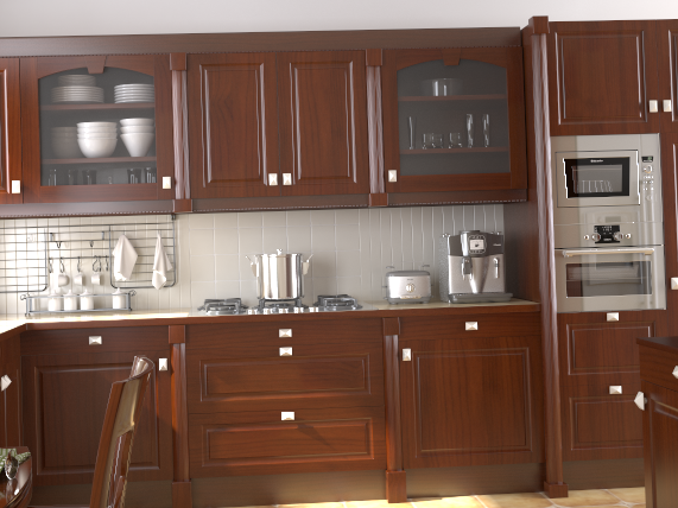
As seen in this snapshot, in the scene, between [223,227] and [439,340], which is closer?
[439,340]

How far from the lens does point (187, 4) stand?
495cm

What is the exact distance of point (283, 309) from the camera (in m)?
4.45

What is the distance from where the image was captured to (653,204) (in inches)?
181

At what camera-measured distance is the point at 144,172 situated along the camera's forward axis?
14.7 ft

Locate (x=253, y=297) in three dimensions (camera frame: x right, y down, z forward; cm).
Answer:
(-41, 21, 501)

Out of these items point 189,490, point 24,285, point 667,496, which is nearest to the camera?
point 667,496

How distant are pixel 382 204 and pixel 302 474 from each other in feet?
3.93

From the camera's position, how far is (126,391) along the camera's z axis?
147 cm

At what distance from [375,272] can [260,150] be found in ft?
2.98

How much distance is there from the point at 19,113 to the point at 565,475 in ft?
9.24

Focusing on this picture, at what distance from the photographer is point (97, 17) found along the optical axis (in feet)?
16.1

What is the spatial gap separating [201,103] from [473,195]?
1.26m

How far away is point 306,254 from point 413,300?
61cm

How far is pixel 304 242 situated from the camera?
16.5ft

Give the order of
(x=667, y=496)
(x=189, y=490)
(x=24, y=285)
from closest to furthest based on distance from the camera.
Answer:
(x=667, y=496)
(x=189, y=490)
(x=24, y=285)

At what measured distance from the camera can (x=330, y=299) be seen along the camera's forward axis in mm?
4582

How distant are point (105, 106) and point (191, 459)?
1.55 metres

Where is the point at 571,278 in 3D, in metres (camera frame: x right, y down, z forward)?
(1.00, 0.10, 4.57)

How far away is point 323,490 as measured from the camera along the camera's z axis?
449 cm

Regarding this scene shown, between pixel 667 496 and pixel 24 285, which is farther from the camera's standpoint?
pixel 24 285

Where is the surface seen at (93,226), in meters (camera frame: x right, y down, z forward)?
(-1.16, -0.13, 4.89)

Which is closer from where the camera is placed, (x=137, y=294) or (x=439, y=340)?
(x=439, y=340)
